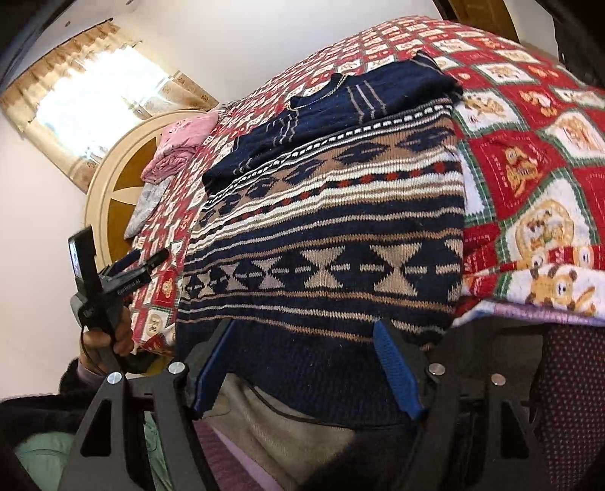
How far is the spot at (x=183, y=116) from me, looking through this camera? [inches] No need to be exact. 58in
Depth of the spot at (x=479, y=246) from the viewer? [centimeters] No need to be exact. 13cm
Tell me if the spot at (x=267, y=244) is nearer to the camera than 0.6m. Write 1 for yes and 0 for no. 1
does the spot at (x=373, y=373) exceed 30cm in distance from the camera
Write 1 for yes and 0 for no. 0
